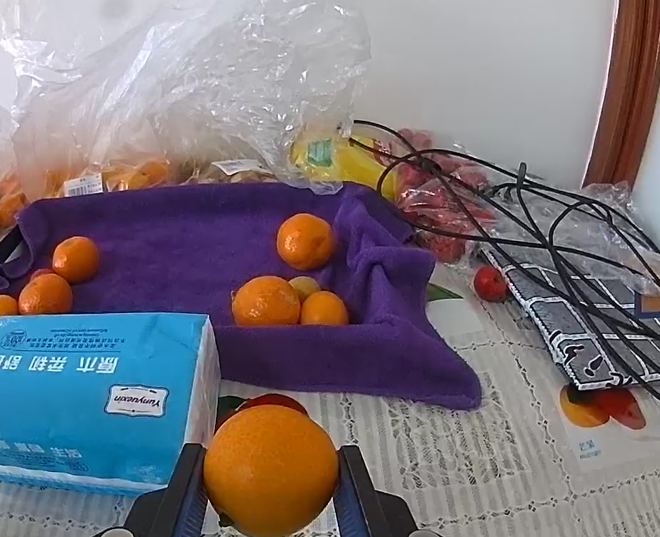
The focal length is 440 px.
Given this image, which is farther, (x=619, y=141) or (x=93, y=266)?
(x=619, y=141)

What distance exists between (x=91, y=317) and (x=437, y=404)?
0.20 meters

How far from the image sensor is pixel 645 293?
1.133 ft

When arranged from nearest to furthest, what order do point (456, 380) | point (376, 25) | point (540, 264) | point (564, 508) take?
point (564, 508) → point (456, 380) → point (540, 264) → point (376, 25)

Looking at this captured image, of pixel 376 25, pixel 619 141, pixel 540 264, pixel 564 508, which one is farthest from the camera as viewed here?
pixel 619 141

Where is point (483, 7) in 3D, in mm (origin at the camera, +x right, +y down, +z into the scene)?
(191, -319, 442)

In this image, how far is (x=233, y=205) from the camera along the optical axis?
0.41 m

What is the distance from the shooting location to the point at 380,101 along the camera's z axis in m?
0.51

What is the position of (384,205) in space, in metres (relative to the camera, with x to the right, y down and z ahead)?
(0.048, -0.056, 0.384)

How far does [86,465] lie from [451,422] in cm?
19.7

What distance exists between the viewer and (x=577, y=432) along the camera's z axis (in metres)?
0.23

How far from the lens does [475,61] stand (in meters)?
0.48

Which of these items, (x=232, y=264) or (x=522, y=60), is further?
(x=522, y=60)

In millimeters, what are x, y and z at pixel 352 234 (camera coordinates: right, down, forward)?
(18, -27, 344)

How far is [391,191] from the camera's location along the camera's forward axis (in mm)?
416

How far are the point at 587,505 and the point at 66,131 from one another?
1.667 feet

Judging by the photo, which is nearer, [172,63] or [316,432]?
[316,432]

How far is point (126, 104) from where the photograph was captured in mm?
357

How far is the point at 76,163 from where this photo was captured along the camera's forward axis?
0.39 m

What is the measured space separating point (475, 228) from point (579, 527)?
0.25m

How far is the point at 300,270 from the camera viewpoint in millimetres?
343

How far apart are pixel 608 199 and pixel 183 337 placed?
51.9 cm

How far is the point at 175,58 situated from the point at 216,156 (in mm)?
115
